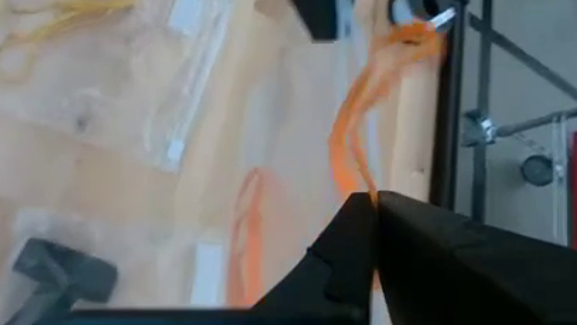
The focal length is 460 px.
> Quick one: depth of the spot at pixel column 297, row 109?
401 millimetres
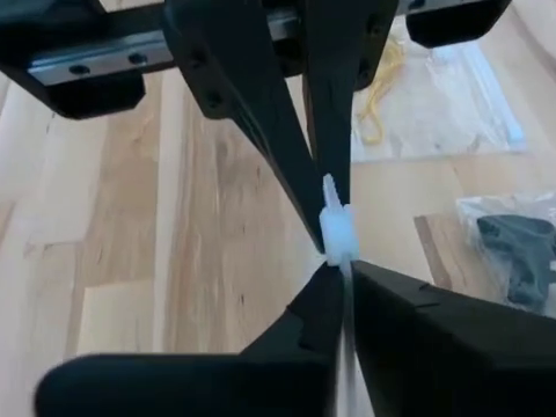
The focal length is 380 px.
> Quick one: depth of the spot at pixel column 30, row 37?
118 millimetres
